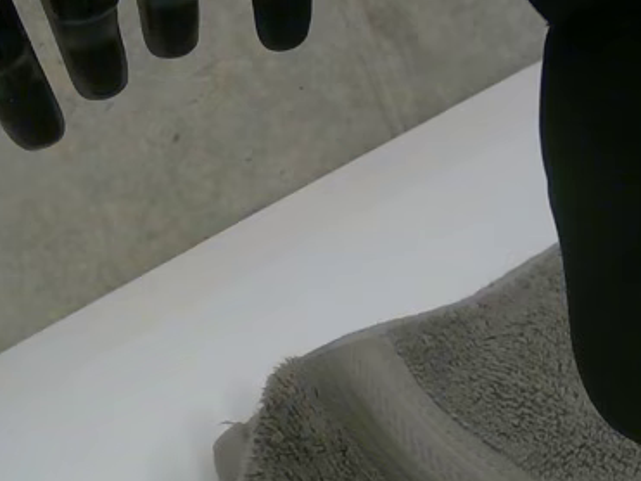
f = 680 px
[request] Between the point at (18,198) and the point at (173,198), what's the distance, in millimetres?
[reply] Around 141 millimetres
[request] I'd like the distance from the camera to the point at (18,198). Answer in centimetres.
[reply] Around 62.1 centimetres
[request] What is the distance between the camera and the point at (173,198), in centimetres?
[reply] Around 66.3 centimetres
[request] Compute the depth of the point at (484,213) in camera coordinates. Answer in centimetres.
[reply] Around 48.5 centimetres
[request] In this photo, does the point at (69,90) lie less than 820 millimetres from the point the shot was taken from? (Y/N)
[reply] Y
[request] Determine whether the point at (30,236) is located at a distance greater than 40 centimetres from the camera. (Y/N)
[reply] Y
